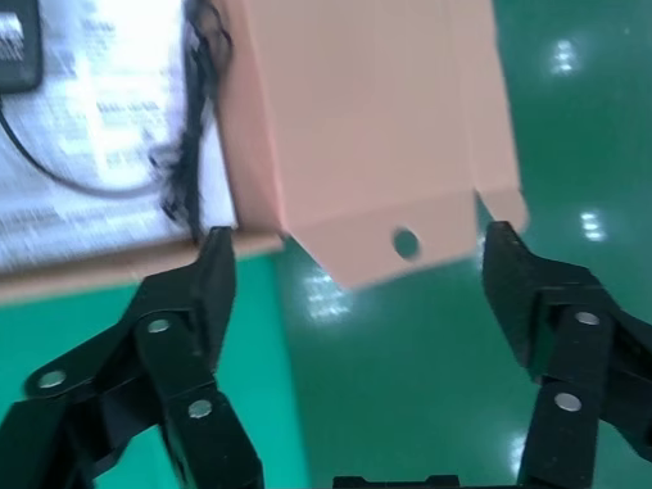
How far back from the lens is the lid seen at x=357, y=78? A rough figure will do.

about 38 centimeters

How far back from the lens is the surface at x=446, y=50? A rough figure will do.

about 43 centimeters

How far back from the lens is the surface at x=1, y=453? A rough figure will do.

about 8 centimeters

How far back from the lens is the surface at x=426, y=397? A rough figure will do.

about 45 centimeters

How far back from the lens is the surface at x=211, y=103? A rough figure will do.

about 37 centimeters

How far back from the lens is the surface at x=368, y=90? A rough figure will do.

about 38 centimeters

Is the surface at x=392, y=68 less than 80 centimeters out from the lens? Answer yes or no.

yes

